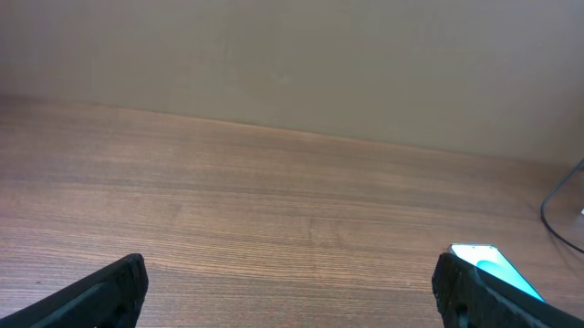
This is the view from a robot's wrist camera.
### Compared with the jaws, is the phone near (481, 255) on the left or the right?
right

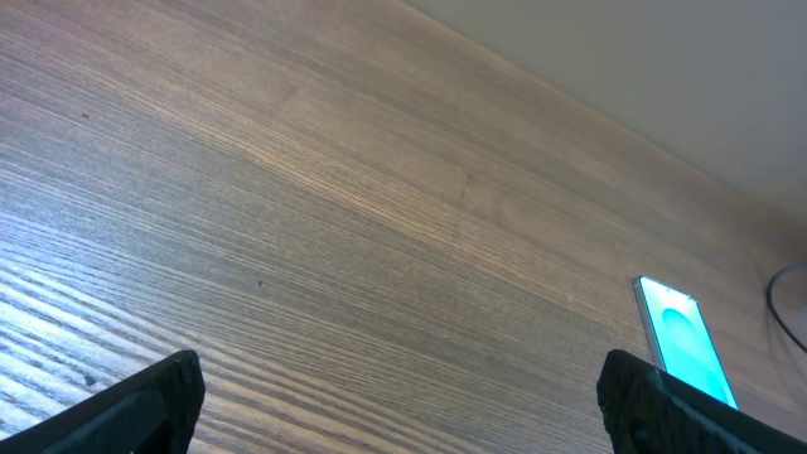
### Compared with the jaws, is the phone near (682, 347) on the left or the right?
right

